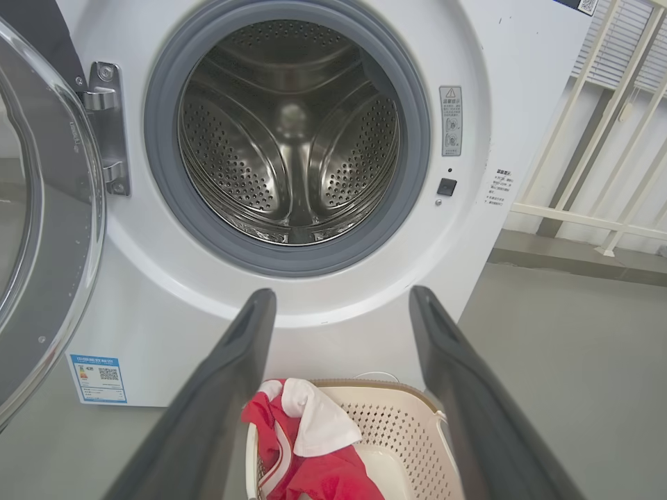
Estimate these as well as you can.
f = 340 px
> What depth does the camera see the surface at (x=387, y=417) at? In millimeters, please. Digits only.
561
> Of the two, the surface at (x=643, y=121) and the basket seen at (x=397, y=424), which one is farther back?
surface at (x=643, y=121)
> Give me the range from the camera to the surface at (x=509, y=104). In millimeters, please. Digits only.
384
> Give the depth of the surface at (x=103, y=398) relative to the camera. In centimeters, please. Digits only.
57.0
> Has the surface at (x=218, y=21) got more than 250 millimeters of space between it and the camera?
yes
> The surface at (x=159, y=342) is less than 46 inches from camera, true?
yes
